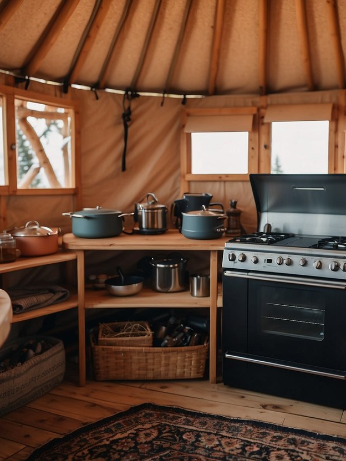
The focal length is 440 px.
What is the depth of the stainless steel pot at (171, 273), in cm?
337.3
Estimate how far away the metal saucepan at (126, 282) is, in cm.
327.9
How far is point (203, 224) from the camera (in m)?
3.189
